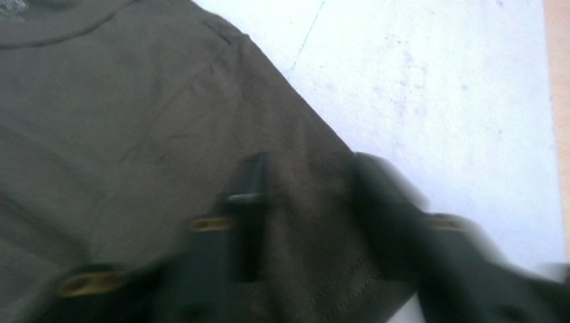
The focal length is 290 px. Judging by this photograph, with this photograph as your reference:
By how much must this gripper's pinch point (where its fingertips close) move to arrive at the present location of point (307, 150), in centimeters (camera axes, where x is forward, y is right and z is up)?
(-0.9, -0.1, 1.0)

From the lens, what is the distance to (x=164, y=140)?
10.5 cm

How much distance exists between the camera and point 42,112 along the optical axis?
0.111 metres

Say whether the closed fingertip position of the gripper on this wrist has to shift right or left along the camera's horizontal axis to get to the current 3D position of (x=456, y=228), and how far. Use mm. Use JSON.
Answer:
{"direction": "right", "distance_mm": 30}

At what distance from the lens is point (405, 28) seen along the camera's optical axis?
163mm

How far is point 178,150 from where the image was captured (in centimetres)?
10.3

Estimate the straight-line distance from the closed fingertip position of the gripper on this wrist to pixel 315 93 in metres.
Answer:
0.048

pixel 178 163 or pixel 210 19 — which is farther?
pixel 210 19

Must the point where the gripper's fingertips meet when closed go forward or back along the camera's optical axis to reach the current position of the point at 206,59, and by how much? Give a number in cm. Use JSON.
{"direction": "forward", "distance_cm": 2.2}

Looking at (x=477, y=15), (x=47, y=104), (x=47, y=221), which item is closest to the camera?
(x=47, y=221)

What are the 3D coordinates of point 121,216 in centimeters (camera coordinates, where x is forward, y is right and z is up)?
(9.1, -5.1, -1.7)

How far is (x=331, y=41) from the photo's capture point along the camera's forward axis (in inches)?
6.19

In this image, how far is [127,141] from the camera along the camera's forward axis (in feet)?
0.344

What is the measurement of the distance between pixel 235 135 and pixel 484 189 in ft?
0.336

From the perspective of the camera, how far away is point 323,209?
9.2cm

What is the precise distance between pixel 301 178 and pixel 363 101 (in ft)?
0.203

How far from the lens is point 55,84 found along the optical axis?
0.121m

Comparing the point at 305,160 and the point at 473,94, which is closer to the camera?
the point at 305,160

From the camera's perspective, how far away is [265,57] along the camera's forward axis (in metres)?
0.141

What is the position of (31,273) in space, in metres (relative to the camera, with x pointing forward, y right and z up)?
(0.083, -0.072, -0.032)

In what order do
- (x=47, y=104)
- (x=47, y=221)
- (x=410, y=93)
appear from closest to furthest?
(x=47, y=221), (x=47, y=104), (x=410, y=93)

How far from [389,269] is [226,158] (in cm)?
6.2

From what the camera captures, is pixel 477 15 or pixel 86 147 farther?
pixel 477 15

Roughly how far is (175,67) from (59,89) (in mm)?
47

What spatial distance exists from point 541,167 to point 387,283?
9.6 centimetres

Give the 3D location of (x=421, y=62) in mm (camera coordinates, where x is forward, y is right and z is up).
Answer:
(151, 71, 51)
